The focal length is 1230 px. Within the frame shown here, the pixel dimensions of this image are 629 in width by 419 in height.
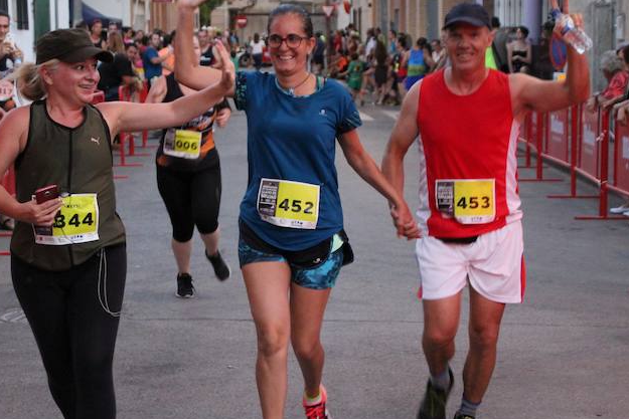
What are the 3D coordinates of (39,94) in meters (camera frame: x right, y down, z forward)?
(-1.08, -0.45, 4.83)

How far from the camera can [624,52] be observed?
12175mm

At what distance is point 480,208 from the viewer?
5.27 m

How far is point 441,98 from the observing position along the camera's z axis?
17.5ft

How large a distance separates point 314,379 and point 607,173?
25.6 feet

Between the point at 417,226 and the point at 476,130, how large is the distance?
507mm

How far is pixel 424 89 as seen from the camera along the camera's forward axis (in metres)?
5.40

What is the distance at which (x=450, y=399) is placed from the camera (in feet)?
20.5

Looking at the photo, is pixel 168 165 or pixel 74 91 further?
pixel 168 165

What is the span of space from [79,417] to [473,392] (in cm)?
177

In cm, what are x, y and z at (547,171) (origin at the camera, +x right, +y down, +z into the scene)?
(328, -54, 1734)

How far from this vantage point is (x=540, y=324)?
26.3 ft

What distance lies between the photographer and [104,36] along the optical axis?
87.4ft

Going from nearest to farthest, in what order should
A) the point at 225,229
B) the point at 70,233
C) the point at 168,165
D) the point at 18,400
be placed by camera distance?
the point at 70,233 → the point at 18,400 → the point at 168,165 → the point at 225,229

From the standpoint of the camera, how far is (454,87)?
5325mm

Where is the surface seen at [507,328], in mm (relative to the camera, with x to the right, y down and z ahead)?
(1230, 756, 7881)

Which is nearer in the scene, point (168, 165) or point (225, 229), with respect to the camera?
point (168, 165)

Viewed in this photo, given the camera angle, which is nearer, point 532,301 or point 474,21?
point 474,21

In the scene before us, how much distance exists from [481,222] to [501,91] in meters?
0.57

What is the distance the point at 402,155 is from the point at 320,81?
555mm

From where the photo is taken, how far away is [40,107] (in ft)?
15.6

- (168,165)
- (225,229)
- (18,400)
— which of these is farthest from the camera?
(225,229)

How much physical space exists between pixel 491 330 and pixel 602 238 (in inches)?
259
